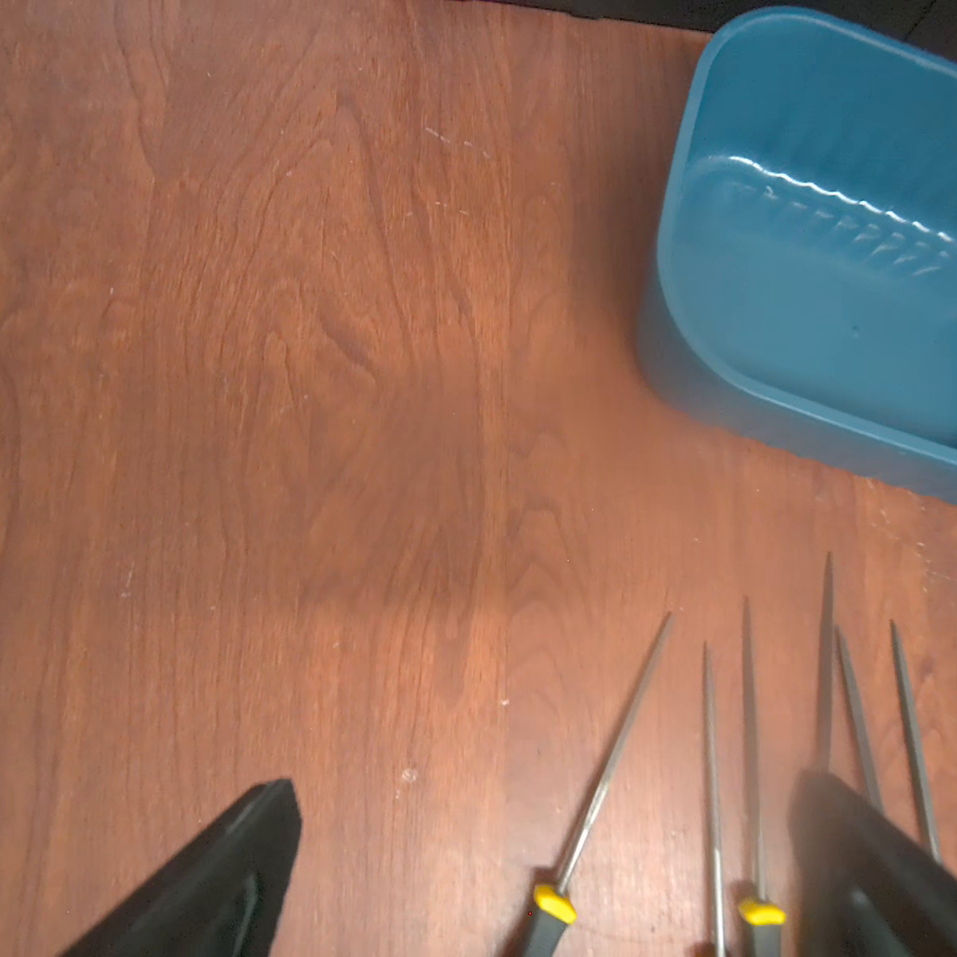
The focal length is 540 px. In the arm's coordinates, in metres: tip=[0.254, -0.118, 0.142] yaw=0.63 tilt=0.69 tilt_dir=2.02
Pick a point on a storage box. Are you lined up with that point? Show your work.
Storage box: pixel (939, 273)
Where the gripper would land if lowered straight down: (506, 685)
Gap right in the image ≈ 0.228 m
Gap up in the image ≈ 0.190 m
Image right, in the arm's axes = (cos(yaw), sin(yaw)) = (cos(0.63), sin(0.63)) = (0.808, 0.589)
Image up, in the arm's axes = (-sin(yaw), cos(yaw)) = (-0.589, 0.808)
Move = gap right · image right + gap up · image up = 0.228 · (0.808, 0.589) + 0.190 · (-0.589, 0.808) = (0.072, 0.288) m
Target = tip + move = (0.254, -0.118) + (0.072, 0.288) = (0.326, 0.170) m
Length of the move = √(0.072² + 0.288²) = 0.297 m
Lined up (within 0.02 m)? 0.297 ≥ 0.02, so no
